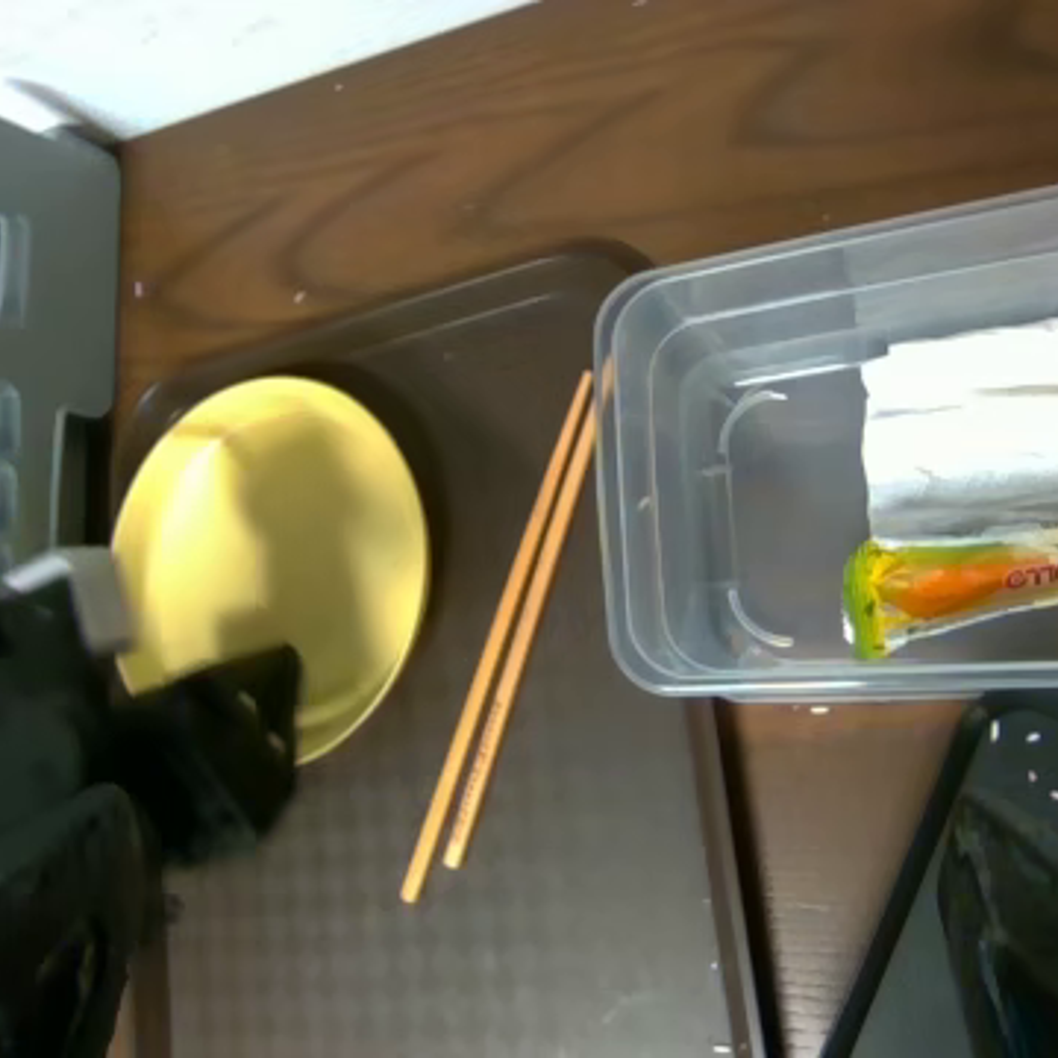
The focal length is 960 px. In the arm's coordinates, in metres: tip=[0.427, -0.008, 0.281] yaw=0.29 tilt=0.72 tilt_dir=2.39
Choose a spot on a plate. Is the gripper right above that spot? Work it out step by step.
Plate: pixel (274, 515)
Going straight down, the gripper lands at: (843, 745)
Error right in the picture ≈ -0.263 m
Error up in the picture ≈ 0.102 m
Picture right, in the arm's axes = (cos(yaw), sin(yaw)) = (cos(0.29), sin(0.29)) = (0.958, 0.286)
Picture up, in the arm's axes = (-sin(yaw), cos(yaw)) = (-0.286, 0.958)
Move = error right × picture right + error up × picture up = -0.263 × (0.958, 0.286) + 0.102 × (-0.286, 0.958) = (-0.281, 0.022) m
New position = tip + move = (0.427, -0.008) + (-0.281, 0.022) = (0.146, 0.014) m
Distance to move = √((-0.281)² + 0.022²) = 0.282 m
Lined up (within 0.02 m)? 0.282 ≥ 0.02, so no
